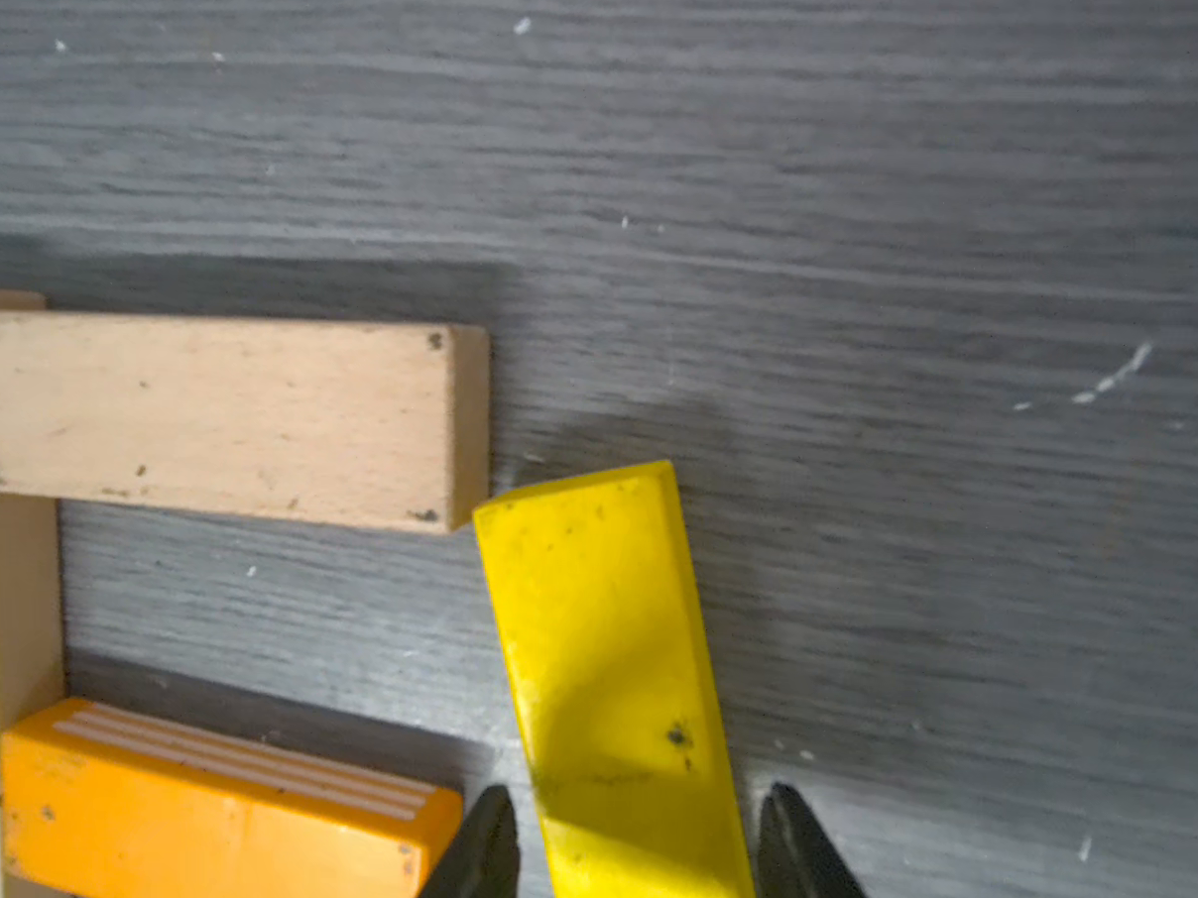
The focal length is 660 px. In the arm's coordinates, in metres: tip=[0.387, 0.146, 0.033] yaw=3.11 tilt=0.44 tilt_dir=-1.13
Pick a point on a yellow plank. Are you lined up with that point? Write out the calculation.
Yellow plank: pixel (610, 637)
Where the gripper would land: (661, 810)
Error right in the image ~ -0.008 m
Error up in the image ~ 0.024 m
Image right, in the arm's axes = (cos(yaw), sin(yaw)) = (cos(3.11), sin(3.11)) = (-1.000, 0.032)
Image up, in the arm's axes = (-sin(yaw), cos(yaw)) = (-0.032, -1.000)
Move = error right * image right + error up * image up = -0.008 * (-1.000, 0.032) + 0.024 * (-0.032, -1.000) = (0.007, -0.024) m
Target = tip + move = (0.387, 0.146) + (0.007, -0.024) = (0.394, 0.122) m
Distance to move = sqrt(0.007**2 + (-0.024)**2) = 0.025 m
Lined up (within 0.02 m)? 0.025 >= 0.02, so no
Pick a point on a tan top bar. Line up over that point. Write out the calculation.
Tan top bar: pixel (229, 419)
Where the gripper would land: (661, 810)
Error right in the image ~ -0.072 m
Error up in the image ~ 0.052 m
Image right, in the arm's axes = (cos(yaw), sin(yaw)) = (cos(3.11), sin(3.11)) = (-1.000, 0.032)
Image up, in the arm's axes = (-sin(yaw), cos(yaw)) = (-0.032, -1.000)
Move = error right * image right + error up * image up = -0.072 * (-1.000, 0.032) + 0.052 * (-0.032, -1.000) = (0.070, -0.054) m
Target = tip + move = (0.387, 0.146) + (0.070, -0.054) = (0.457, 0.092) m
Distance to move = sqrt(0.070**2 + (-0.054)**2) = 0.088 m
Lined up before moving (within 0.02 m)? 0.088 >= 0.02, so no
